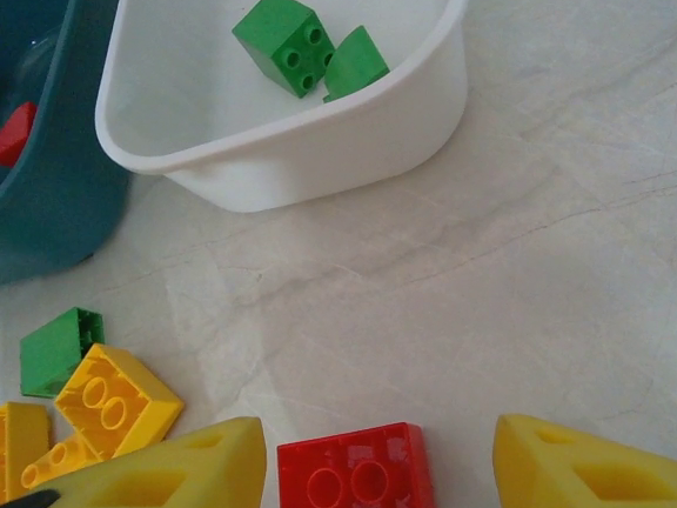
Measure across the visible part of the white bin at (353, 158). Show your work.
Actual size ≈ 15.8 cm
Edge pixels: (99, 97), (466, 97)
Size in the image = 466 − 99 = 367 px
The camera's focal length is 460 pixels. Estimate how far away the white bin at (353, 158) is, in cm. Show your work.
Depth = focal length × actual size / size in the image = 460 × 15.8 / 367 = 19.8 cm
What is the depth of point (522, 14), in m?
0.22
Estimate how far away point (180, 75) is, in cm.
25.0
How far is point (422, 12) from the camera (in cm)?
23.9
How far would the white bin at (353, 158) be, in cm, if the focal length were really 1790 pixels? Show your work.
Depth = focal length × actual size / size in the image = 1790 × 15.8 / 367 = 77.1 cm
